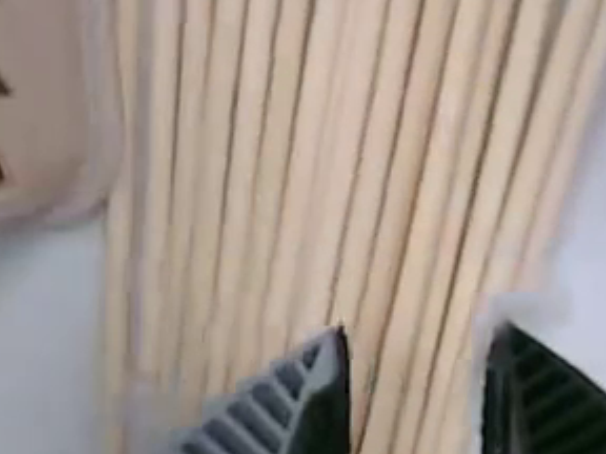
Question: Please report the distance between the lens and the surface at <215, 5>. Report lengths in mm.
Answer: 189

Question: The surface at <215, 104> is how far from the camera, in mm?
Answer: 193

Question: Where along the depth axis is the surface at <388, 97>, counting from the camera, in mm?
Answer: 184

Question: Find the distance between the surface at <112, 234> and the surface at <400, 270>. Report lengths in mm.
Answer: 61

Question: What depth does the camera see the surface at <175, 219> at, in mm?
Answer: 201

